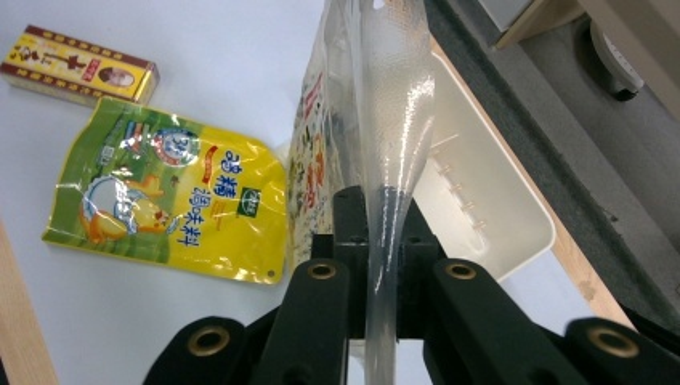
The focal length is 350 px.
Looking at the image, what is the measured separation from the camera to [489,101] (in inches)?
53.28

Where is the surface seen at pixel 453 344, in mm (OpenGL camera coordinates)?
(21, -28, -64)

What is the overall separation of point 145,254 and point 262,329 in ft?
0.953

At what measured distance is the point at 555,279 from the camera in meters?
0.415

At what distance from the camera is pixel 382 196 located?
0.289 feet

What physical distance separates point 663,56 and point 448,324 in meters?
1.447

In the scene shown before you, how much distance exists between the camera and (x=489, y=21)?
56.11 inches

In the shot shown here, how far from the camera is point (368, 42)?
0.318 feet

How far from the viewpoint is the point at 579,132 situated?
1.416 meters

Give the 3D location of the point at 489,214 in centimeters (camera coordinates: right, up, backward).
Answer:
(17.0, -2.3, -38.9)

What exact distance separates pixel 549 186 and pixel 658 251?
1.594ft

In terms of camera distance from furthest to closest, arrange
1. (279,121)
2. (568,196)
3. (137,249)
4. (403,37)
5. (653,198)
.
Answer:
(653,198) > (568,196) > (279,121) > (137,249) > (403,37)

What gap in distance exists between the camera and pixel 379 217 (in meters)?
0.086

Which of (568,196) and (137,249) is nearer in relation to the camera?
(137,249)

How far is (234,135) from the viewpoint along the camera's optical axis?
363mm

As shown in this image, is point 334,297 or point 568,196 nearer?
point 334,297

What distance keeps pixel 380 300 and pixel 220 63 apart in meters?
0.395
